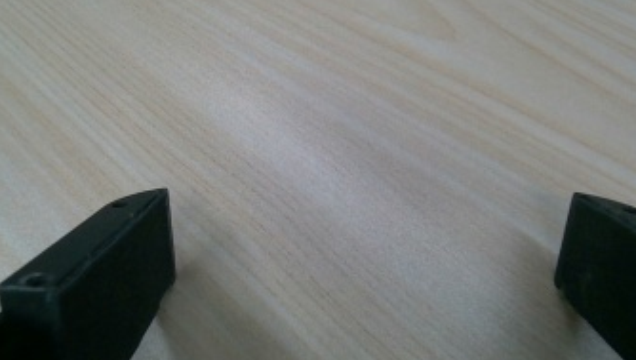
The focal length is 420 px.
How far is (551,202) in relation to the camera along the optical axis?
0.349ft

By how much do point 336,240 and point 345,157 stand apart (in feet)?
0.08

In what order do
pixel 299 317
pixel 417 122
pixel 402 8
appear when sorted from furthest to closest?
pixel 402 8
pixel 417 122
pixel 299 317

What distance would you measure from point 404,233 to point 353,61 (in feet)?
0.19

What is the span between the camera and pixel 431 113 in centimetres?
12.0

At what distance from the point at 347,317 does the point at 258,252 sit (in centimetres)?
2.6

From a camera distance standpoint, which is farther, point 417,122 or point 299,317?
point 417,122

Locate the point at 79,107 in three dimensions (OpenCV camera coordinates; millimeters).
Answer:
(-70, -21, 122)

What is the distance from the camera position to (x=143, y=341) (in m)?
0.09

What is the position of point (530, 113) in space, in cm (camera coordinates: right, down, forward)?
(6.2, -1.9, 11.9)

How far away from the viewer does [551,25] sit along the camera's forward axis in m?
0.14

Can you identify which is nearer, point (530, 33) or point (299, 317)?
point (299, 317)

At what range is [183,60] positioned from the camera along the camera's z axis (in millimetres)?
130

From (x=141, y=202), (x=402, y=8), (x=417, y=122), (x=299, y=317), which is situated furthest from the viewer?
(x=402, y=8)

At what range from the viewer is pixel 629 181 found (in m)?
0.11

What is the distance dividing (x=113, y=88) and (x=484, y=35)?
11.8 cm

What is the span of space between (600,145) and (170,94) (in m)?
0.12

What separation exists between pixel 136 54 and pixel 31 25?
0.04 meters

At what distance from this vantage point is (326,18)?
0.451 ft

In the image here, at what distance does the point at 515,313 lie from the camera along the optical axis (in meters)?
0.09

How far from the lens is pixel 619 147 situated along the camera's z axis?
114 millimetres

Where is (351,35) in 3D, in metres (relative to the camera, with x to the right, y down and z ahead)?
(0.011, -0.047, 0.134)

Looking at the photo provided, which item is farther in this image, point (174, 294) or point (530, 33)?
point (530, 33)
